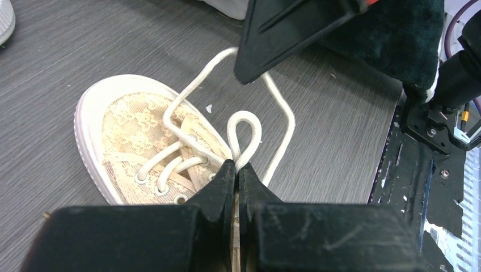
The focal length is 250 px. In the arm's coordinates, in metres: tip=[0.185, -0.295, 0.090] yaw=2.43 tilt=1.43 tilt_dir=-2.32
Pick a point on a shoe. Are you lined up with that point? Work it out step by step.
Shoe: at (129, 124)
Going straight down, the gripper lands at: (215, 202)
Gap right in the picture ≈ -0.073 m
Gap up in the picture ≈ 0.037 m
Picture right, in the arm's axes = (cos(yaw), sin(yaw)) = (cos(2.43), sin(2.43)) = (-0.757, 0.653)
Picture up, in the arm's axes = (-sin(yaw), cos(yaw)) = (-0.653, -0.757)
Move = gap right × picture right + gap up × picture up = -0.073 × (-0.757, 0.653) + 0.037 × (-0.653, -0.757) = (0.031, -0.076) m
New position = tip + move = (0.185, -0.295) + (0.031, -0.076) = (0.216, -0.371) m
Distance to move = √(0.031² + (-0.076)²) = 0.082 m
Lined up (within 0.02 m)? 0.082 ≥ 0.02, so no
